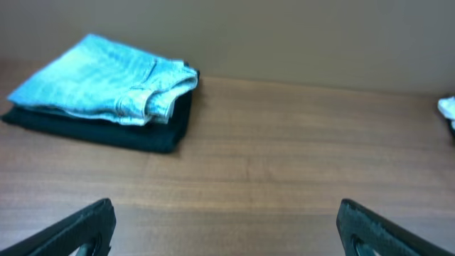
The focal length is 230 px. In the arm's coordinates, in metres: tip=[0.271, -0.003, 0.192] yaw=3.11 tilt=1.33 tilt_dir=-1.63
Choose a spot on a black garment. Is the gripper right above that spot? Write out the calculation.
Black garment: pixel (153, 137)
Where the gripper would land: below the image
Gap right in the image ≈ -0.098 m
Gap up in the image ≈ 0.227 m
Image right, in the arm's axes = (cos(yaw), sin(yaw)) = (cos(3.11), sin(3.11)) = (-1.000, 0.032)
Image up, in the arm's axes = (-sin(yaw), cos(yaw)) = (-0.032, -1.000)
Move = gap right * image right + gap up * image up = -0.098 * (-1.000, 0.032) + 0.227 * (-0.032, -1.000) = (0.091, -0.230) m
New position = tip + move = (0.271, -0.003) + (0.091, -0.230) = (0.362, -0.233) m
Distance to move = sqrt(0.091^2 + (-0.230)^2) = 0.247 m
Lined up (within 0.02 m)? 0.247 >= 0.02, so no
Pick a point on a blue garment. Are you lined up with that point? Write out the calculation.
Blue garment: pixel (109, 82)
Where the gripper would land: below the image
Gap right in the image ≈ -0.199 m
Gap up in the image ≈ 0.324 m
Image right, in the arm's axes = (cos(yaw), sin(yaw)) = (cos(3.11), sin(3.11)) = (-1.000, 0.032)
Image up, in the arm's axes = (-sin(yaw), cos(yaw)) = (-0.032, -1.000)
Move = gap right * image right + gap up * image up = -0.199 * (-1.000, 0.032) + 0.324 * (-0.032, -1.000) = (0.189, -0.330) m
New position = tip + move = (0.271, -0.003) + (0.189, -0.330) = (0.460, -0.333) m
Distance to move = sqrt(0.189^2 + (-0.330)^2) = 0.380 m
Lined up (within 0.02 m)? 0.380 >= 0.02, so no
